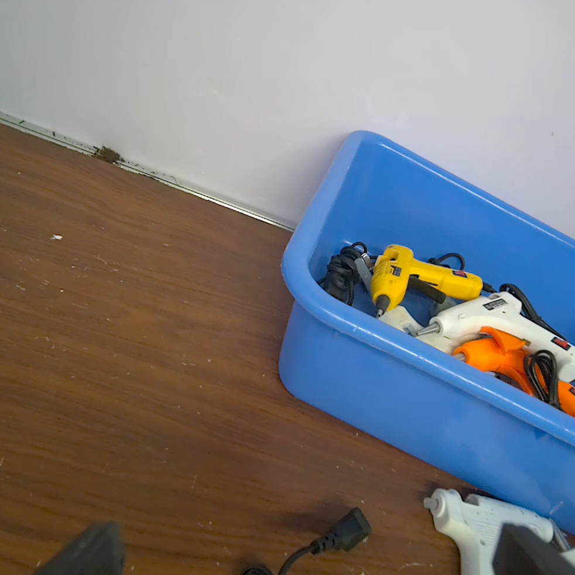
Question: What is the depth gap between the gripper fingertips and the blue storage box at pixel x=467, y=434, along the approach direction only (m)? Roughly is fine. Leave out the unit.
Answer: 0.15

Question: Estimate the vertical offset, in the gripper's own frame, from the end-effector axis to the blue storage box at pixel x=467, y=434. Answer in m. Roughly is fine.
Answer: down 0.12

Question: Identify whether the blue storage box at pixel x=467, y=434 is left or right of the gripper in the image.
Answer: right

